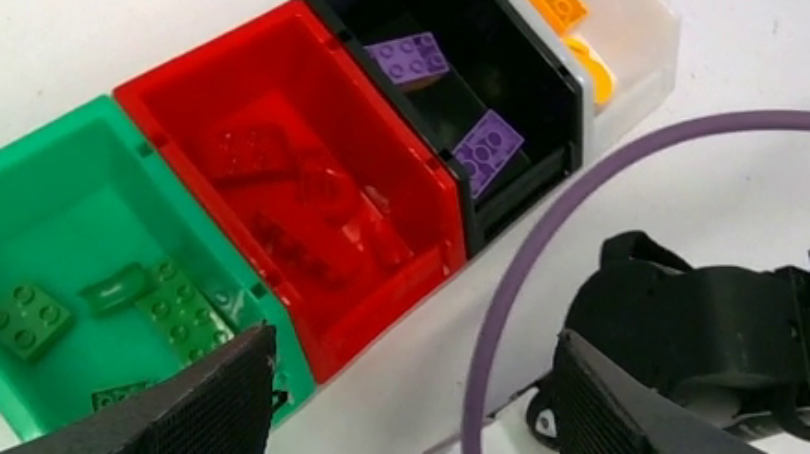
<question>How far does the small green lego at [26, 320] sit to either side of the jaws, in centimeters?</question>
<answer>20.3 to the left</answer>
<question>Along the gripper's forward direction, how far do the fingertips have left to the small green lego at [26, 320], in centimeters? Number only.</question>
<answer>12.0</answer>
